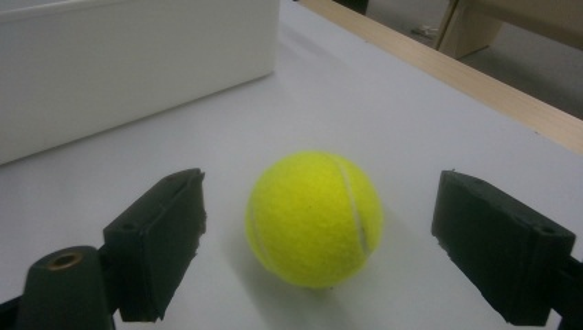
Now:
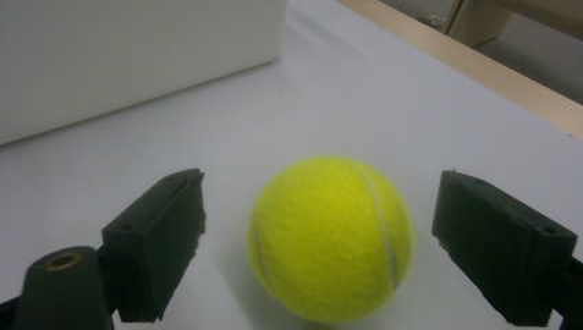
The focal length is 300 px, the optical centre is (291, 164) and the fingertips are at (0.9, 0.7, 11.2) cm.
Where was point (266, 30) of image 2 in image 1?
[260, 48]
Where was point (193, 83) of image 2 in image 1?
[196, 96]
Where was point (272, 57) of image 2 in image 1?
[267, 71]
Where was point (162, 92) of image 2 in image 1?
[170, 105]
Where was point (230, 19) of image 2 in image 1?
[228, 40]
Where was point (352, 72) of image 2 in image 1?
[340, 82]
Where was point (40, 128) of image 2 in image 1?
[65, 139]
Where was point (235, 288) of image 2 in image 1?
[237, 268]
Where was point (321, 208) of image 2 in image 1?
[302, 189]
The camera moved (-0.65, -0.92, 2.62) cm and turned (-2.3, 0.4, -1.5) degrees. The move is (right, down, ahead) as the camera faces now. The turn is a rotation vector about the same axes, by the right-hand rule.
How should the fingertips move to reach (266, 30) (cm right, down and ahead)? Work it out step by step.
Match in image 1: (260, 48)
Lens distortion: small
Corrected for the turn = (260, 48) rotated by (2.3, -0.4, 1.5) degrees = (261, 33)
Disparity in x = 261 − 266 = -5 px, too small to triangulate
Depth by eye ≈ 23.5 cm
Right of the camera = (x − centre x) × depth ÷ focal length = (266 − 291) × 23.5 ÷ 300 = -2.0 cm
Down from the camera = (y − centre y) × depth ÷ focal length = (30 − 164) × 23.5 ÷ 300 = -10.5 cm
Offset = (right, down, depth) − fingertips = (-2.0, -10.5, 23.5) − (0.9, 0.7, 11.2) = (-2.9, -11.2, 12.3) cm
Would the fingertips close on that exact spot? no
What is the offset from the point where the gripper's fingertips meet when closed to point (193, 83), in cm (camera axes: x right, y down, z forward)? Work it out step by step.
Match in image 1: (196, 96)
Lens distortion: small
Corrected for the turn = (196, 96) rotated by (2.3, -0.4, 1.5) degrees = (195, 81)
Disparity in x = 195 − 193 = 2 px, too small to triangulate
Depth by eye ≈ 22.9 cm
Right of the camera = (x − centre x) × depth ÷ focal length = (193 − 291) × 22.9 ÷ 300 = -7.5 cm
Down from the camera = (y − centre y) × depth ÷ focal length = (83 − 164) × 22.9 ÷ 300 = -6.2 cm
Offset = (right, down, depth) − fingertips = (-7.5, -6.2, 22.9) − (0.9, 0.7, 11.2) = (-8.4, -6.9, 11.7) cm
Would the fingertips close on that exact spot? no
